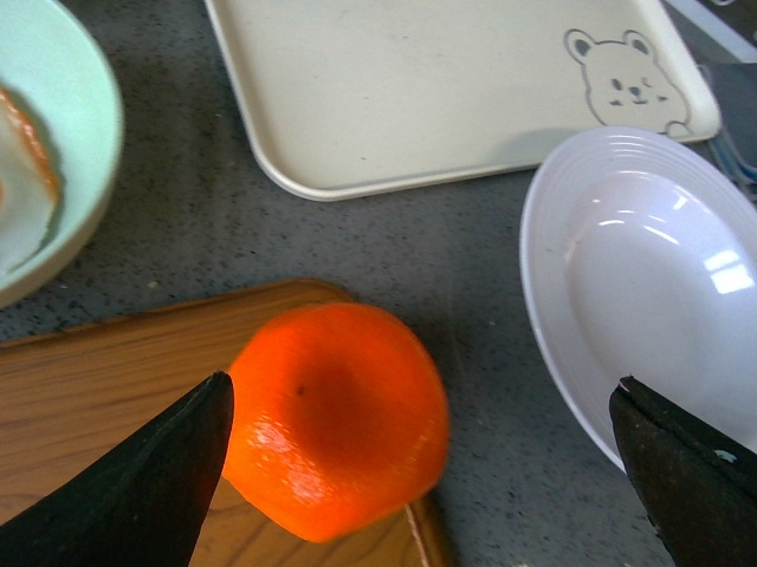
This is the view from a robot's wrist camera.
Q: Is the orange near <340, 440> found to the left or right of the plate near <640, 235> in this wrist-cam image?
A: left
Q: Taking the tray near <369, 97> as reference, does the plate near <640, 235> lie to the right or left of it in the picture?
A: right
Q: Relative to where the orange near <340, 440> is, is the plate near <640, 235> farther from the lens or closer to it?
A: farther
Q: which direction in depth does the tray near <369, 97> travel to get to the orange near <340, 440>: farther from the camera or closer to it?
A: closer
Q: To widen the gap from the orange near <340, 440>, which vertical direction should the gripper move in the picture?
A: up
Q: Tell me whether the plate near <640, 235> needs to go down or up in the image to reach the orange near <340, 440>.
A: down
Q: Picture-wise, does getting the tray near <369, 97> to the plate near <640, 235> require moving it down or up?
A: down
